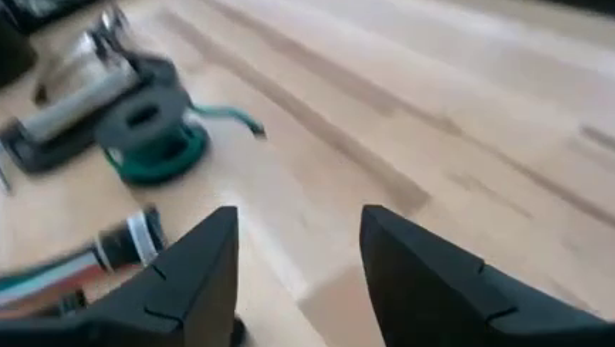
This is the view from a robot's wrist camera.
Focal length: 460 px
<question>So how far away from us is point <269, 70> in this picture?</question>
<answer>Around 365 mm.</answer>
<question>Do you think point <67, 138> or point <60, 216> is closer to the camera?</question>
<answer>Point <60, 216>.</answer>
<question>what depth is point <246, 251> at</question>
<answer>Around 238 mm.</answer>
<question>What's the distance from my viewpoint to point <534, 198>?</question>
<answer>Around 226 mm.</answer>
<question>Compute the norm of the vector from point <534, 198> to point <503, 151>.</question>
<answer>Around 34 mm.</answer>
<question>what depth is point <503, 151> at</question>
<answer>Around 251 mm.</answer>
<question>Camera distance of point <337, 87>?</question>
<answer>Around 326 mm.</answer>
